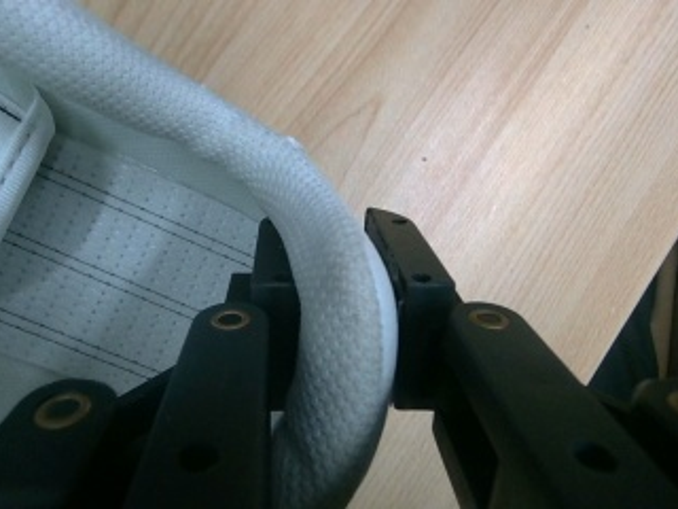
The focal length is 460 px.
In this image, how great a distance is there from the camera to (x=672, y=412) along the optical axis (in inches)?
2.55

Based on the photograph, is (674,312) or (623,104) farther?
(674,312)

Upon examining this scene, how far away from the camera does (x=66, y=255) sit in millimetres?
124

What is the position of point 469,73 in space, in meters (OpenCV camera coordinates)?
(0.045, -0.063, 0.163)

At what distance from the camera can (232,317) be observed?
0.078 meters

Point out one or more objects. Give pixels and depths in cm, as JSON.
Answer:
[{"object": "shoe", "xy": [96, 255], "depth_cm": 12.7}, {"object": "padded heel collar", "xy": [323, 227], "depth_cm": 8.8}]

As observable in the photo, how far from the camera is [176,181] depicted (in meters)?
0.132

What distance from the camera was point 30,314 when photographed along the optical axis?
12.3cm

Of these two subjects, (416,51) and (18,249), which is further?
(416,51)

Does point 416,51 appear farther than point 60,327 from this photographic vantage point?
Yes

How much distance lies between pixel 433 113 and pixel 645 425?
0.119m

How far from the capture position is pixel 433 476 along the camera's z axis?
0.539 ft

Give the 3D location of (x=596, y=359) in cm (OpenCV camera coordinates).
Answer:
(9.5, 3.9, 17.9)

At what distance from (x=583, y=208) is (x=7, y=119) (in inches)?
7.09

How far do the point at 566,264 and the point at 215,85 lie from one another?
138mm

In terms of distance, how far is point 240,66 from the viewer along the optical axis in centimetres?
14.5

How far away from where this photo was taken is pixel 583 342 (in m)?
0.177
